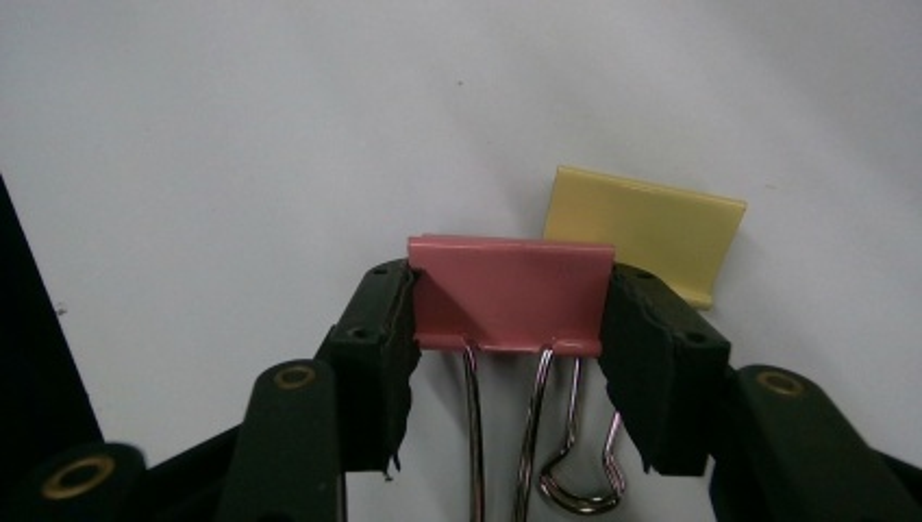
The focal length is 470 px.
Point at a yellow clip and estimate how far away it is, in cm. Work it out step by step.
Position in the image: (666, 225)
Opposite edges: (549, 214), (725, 255)
Apparent size = sqrt((725 - 549)^2 + (255 - 214)^2) = 181 px
True size ≈ 4.0 cm
Distance from the camera = focal length * true size / apparent size = 470 * 4.0 / 181 = 10.4 cm
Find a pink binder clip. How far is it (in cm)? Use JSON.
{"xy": [507, 292], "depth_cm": 8.4}
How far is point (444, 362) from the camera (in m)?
0.119
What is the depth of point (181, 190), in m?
0.142
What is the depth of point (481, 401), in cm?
11.4
